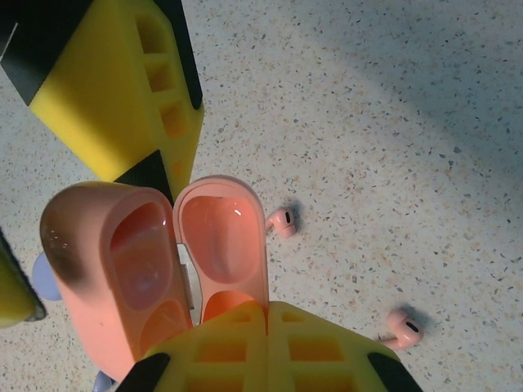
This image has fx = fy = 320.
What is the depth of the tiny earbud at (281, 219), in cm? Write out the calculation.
Physical span ≈ 1.9 cm
Opposite edges: (281, 207), (281, 235)
Apparent span = 235 - 207 = 28 px
Distance from the camera = focal length * physical span / apparent span = 320 * 1.9 / 28 = 21.7 cm
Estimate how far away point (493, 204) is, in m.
0.191
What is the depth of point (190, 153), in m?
0.100
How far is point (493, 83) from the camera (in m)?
0.200
